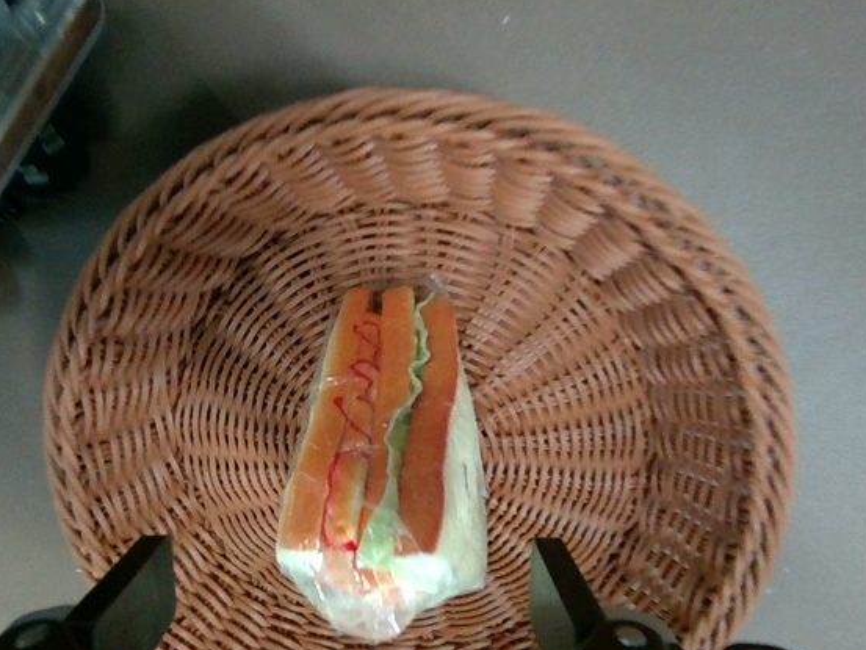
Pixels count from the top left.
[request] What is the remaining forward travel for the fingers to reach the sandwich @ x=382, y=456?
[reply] Approximately 1.7 cm.
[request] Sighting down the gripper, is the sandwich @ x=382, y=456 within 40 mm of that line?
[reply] Yes
